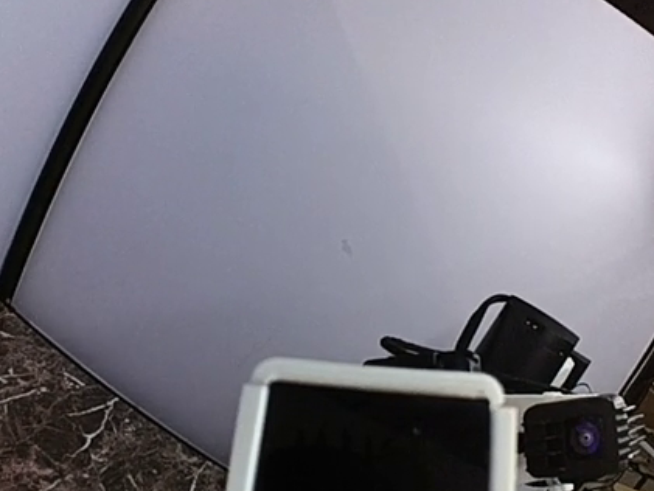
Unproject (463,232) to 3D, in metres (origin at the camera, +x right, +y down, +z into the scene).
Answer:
(0.200, -0.019, 0.765)

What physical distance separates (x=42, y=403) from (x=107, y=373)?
0.209m

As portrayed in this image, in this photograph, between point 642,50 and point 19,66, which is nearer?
point 19,66

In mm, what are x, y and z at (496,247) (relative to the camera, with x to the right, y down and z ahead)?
(249, 5, 759)

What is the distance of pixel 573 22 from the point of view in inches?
27.77

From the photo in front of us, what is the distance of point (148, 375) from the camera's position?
85.8 centimetres

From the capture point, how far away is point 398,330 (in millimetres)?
791

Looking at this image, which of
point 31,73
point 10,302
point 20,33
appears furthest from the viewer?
point 10,302

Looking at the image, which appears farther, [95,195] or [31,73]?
[95,195]

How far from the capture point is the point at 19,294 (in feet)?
2.932

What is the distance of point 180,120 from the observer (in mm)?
816

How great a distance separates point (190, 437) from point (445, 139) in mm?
642

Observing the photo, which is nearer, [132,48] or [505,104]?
[505,104]

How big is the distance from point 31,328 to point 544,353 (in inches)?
32.02

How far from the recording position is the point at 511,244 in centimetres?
75.5

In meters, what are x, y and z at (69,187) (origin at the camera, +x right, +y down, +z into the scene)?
(-0.453, -0.098, 0.859)

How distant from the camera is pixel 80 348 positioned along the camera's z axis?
877mm

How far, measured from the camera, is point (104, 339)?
0.867m

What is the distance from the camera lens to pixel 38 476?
0.539 m

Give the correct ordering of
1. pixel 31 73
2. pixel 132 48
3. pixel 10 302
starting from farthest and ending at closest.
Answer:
pixel 10 302 > pixel 132 48 > pixel 31 73

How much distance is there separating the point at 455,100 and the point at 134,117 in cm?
51.7

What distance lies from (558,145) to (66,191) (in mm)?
816

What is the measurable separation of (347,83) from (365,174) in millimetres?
141
